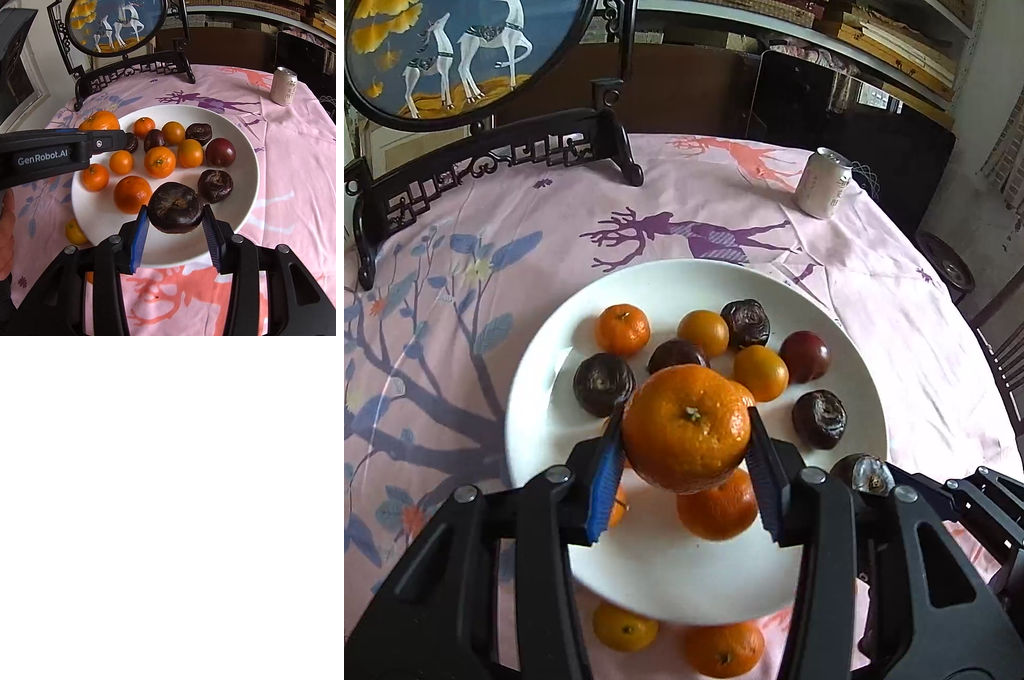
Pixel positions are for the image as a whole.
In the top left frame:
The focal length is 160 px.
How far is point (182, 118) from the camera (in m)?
0.27
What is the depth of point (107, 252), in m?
0.06
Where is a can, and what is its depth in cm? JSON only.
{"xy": [284, 86], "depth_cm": 27.2}
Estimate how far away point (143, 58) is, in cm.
39.2
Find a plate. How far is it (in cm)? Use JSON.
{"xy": [244, 153], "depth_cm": 19.8}
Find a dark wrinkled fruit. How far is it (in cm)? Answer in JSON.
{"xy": [175, 207], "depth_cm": 10.8}
